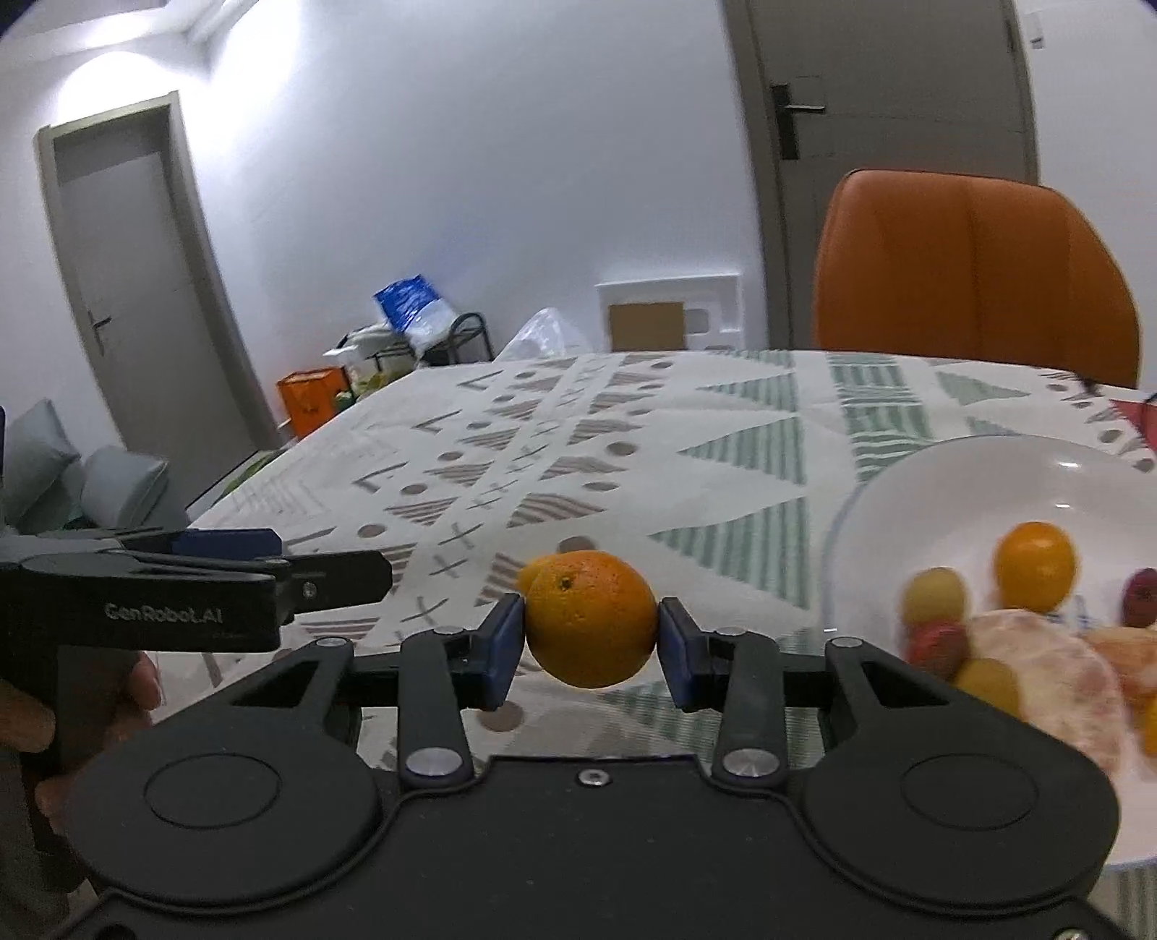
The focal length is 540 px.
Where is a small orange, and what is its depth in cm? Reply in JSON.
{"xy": [592, 614], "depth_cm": 12.4}
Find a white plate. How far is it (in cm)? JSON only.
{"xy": [946, 504], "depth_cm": 20.1}
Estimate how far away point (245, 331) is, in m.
2.255
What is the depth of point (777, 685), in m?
0.075
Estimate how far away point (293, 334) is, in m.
2.310
